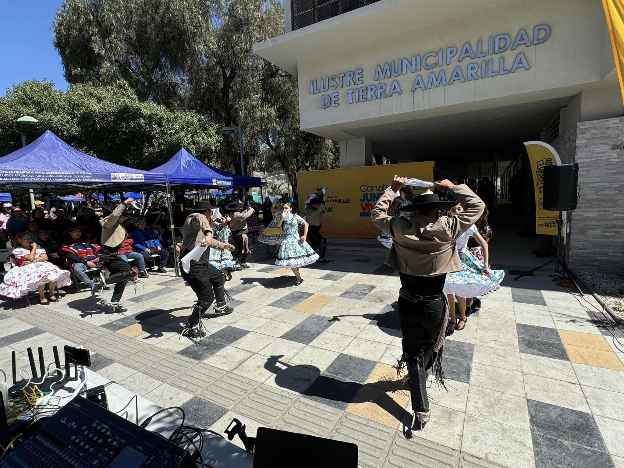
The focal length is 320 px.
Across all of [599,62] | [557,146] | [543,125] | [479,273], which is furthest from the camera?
[543,125]

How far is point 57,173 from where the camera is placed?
21.8 ft

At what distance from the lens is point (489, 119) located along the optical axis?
1030cm

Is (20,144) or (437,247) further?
(20,144)

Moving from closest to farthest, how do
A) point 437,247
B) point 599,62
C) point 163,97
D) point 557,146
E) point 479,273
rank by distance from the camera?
point 437,247, point 479,273, point 599,62, point 557,146, point 163,97

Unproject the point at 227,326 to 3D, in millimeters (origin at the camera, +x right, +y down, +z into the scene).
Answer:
(-1319, 1442, 4957)

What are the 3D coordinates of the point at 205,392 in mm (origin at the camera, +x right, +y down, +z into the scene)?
(-1110, 1661, 3334)

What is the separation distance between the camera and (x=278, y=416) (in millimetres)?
2949

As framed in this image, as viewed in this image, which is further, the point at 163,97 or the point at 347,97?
the point at 163,97

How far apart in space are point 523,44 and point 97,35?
18594mm

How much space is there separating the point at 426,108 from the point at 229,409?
8.45 meters

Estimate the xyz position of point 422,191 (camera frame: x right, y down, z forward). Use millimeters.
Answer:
(3475, -1331, 10062)

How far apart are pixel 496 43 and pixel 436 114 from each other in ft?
6.98

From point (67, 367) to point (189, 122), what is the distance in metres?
14.4

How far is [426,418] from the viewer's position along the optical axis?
273 cm

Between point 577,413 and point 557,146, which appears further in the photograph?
point 557,146

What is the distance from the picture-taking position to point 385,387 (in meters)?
3.33

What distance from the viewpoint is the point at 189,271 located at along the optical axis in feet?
15.1

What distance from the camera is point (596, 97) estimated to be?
706 centimetres

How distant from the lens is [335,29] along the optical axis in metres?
8.61

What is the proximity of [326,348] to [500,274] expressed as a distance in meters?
2.49

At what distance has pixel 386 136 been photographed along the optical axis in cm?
1302

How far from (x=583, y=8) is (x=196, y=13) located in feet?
50.1
